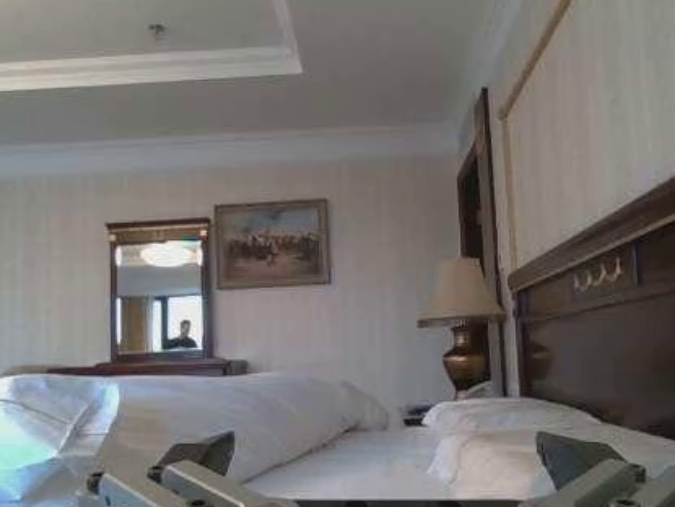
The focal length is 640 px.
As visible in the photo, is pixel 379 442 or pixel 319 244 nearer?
pixel 379 442

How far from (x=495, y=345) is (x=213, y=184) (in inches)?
92.64

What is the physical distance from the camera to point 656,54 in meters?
1.409

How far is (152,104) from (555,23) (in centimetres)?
262.8

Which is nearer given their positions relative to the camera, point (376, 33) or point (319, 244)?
point (376, 33)

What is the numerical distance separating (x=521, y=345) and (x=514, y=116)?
3.265 ft

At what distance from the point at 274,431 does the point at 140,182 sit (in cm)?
332.7

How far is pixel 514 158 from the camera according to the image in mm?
2803

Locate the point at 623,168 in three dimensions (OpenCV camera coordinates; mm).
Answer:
(724, -215, 1605)

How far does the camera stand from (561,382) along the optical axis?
2.101 metres

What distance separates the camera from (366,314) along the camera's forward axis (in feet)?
14.377

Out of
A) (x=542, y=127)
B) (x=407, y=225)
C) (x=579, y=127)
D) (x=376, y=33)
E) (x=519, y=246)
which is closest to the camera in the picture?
(x=579, y=127)

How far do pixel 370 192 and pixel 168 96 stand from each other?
4.824 feet

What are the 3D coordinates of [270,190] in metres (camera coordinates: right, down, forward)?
(-0.466, -0.435, 4.553)

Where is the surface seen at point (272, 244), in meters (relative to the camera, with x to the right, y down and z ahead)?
(-0.451, -0.057, 4.490)

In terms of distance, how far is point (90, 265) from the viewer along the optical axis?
178.39 inches

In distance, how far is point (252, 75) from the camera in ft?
12.045

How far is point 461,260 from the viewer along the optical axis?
10.076 feet

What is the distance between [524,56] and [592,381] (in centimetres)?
141.1

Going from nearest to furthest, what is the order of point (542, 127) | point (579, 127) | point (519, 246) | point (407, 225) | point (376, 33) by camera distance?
point (579, 127) < point (542, 127) < point (519, 246) < point (376, 33) < point (407, 225)

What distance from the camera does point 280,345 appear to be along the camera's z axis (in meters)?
4.380

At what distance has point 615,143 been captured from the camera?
1653mm

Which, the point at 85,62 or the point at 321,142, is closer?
the point at 85,62
